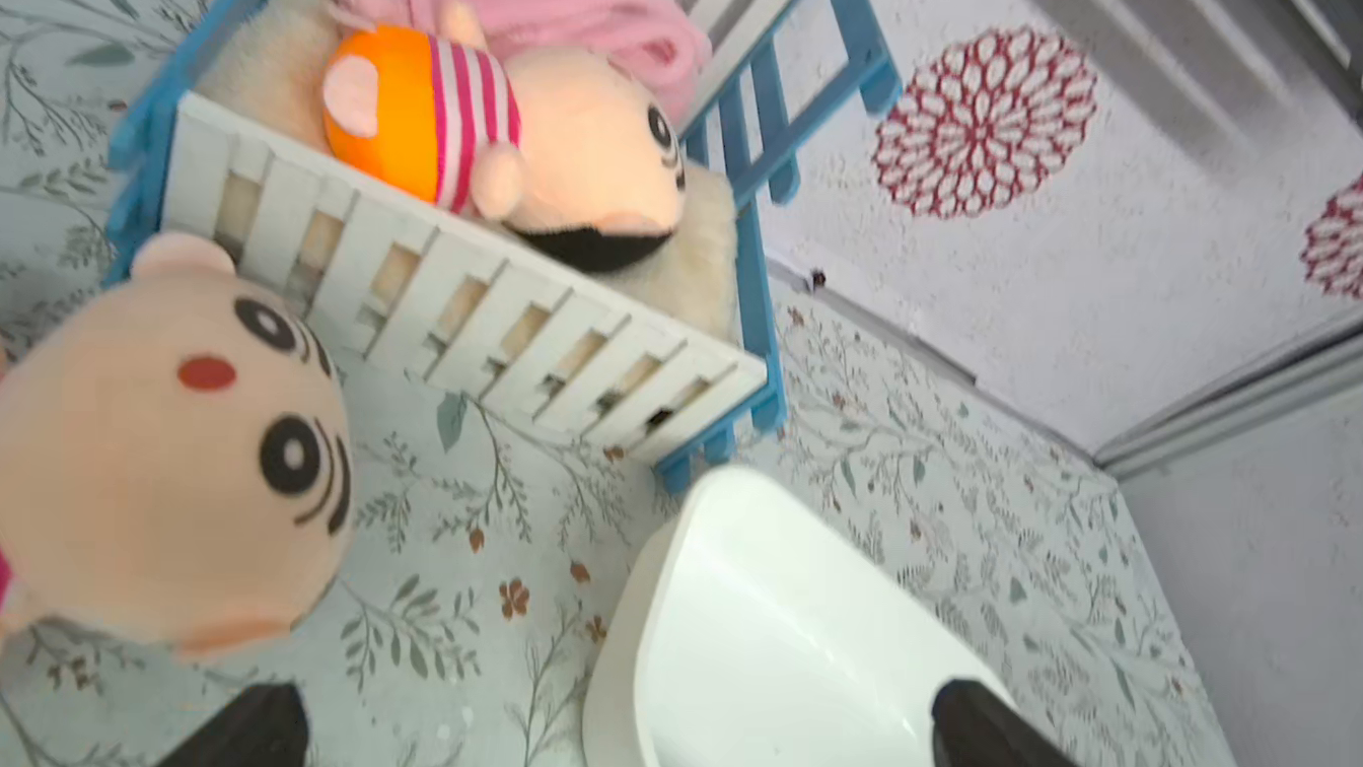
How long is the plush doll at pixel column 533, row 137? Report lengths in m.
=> 0.154 metres
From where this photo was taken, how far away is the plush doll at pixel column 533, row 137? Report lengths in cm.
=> 29.8 centimetres
